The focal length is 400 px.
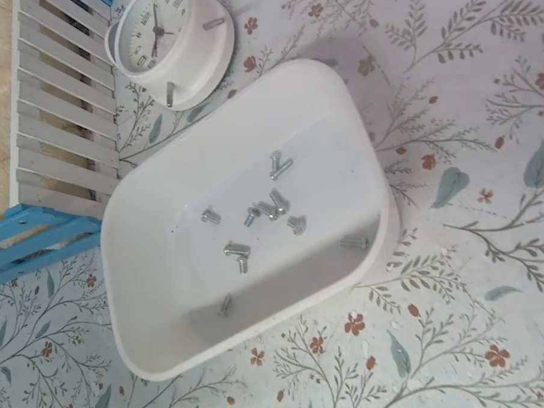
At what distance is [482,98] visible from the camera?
0.276 m

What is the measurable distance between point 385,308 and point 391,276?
0.91 inches

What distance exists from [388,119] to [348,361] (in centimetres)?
18.2

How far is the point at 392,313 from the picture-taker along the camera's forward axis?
0.944 feet

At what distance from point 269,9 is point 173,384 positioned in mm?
348

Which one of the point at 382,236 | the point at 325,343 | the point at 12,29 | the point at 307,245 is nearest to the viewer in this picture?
the point at 382,236

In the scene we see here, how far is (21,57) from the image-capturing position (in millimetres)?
440

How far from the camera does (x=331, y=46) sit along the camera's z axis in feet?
1.191

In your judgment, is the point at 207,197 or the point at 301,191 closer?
the point at 301,191

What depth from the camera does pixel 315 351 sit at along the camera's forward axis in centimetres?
31.8

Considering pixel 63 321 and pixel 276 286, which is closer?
pixel 276 286

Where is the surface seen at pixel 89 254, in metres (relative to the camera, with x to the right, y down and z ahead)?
(-0.193, 0.053, 0.497)

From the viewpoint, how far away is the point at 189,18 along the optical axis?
391mm

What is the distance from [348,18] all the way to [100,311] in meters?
0.375

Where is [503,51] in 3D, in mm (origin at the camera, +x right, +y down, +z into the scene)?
(172, -107, 273)

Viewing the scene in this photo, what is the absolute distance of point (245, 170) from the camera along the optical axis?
1.268 ft

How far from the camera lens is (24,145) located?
41.7 centimetres

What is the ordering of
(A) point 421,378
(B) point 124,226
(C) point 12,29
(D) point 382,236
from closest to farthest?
(D) point 382,236 < (A) point 421,378 < (B) point 124,226 < (C) point 12,29

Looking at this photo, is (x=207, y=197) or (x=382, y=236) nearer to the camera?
(x=382, y=236)

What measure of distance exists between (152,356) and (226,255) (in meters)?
0.095

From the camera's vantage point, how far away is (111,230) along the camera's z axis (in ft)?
1.249

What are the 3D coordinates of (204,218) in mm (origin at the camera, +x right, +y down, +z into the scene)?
(-58, 13, 397)

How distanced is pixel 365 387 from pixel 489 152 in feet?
0.611
